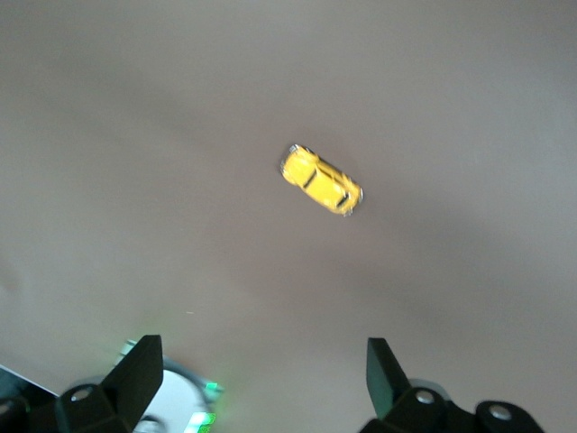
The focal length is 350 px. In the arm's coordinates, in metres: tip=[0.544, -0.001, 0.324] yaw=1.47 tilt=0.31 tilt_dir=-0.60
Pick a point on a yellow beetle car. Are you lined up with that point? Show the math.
Yellow beetle car: pixel (327, 185)
Spot straight below the gripper: (314, 177)
Offset right in the picture ≈ 0.015 m
Offset up in the picture ≈ -0.009 m
Picture right, in the arm's axes = (cos(yaw), sin(yaw)) = (cos(1.47), sin(1.47)) = (0.101, 0.995)
Picture up, in the arm's axes = (-sin(yaw), cos(yaw)) = (-0.995, 0.101)
Move = offset right · picture right + offset up · picture up = 0.015 · (0.101, 0.995) + (-0.009) · (-0.995, 0.101) = (0.010, 0.014) m
New position = tip + move = (0.544, -0.001) + (0.010, 0.014) = (0.554, 0.013) m
Distance to move = √(0.010² + 0.014²) = 0.017 m
Lined up (within 0.02 m)? 0.017 < 0.02, so yes
